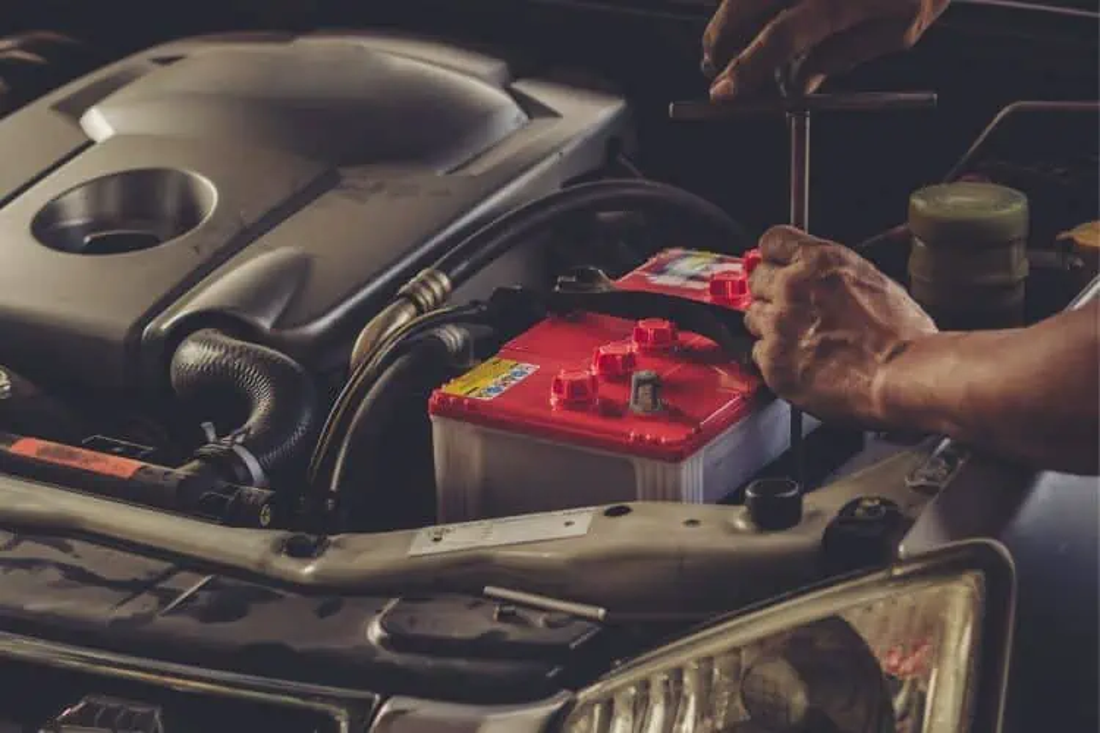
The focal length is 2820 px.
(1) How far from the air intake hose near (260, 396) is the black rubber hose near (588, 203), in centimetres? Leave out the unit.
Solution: 31
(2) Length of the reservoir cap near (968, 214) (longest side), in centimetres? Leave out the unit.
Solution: 8
